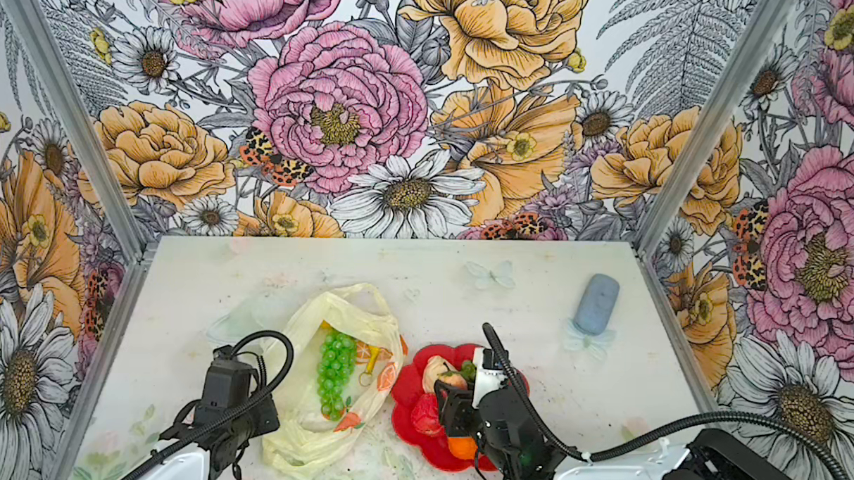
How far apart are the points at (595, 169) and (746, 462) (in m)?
0.777
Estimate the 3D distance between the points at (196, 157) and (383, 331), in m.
0.532
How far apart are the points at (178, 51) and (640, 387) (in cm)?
103.6
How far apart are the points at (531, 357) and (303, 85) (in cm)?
67.9
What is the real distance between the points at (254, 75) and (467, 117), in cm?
40.4
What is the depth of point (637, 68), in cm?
96.1
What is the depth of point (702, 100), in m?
1.006
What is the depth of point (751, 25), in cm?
89.3
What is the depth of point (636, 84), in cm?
98.8
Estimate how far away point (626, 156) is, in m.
1.106
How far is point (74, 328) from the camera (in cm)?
103.0
